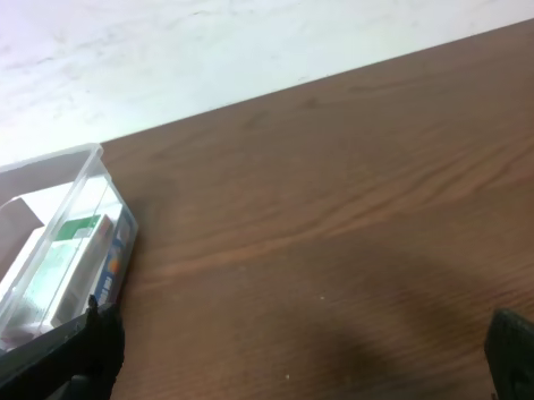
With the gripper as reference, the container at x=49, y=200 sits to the left.
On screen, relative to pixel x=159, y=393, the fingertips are higher.
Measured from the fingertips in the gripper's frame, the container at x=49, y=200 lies 26.4 cm left, 8.2 cm down and 26.9 cm forward.
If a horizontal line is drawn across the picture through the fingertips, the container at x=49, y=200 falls above it.
